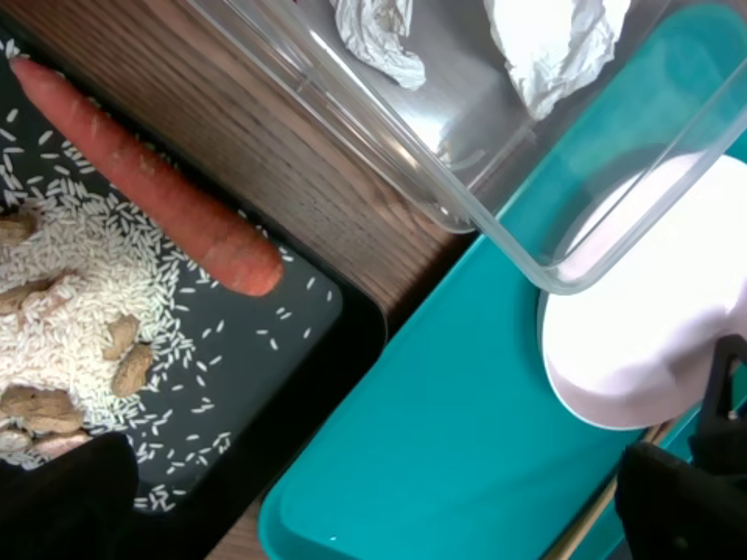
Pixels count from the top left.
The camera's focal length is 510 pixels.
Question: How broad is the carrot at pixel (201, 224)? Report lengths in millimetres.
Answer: 21

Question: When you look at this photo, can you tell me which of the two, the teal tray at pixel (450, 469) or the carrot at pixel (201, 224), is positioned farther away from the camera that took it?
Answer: teal tray

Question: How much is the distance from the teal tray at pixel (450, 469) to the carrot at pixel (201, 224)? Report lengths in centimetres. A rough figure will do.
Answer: 23

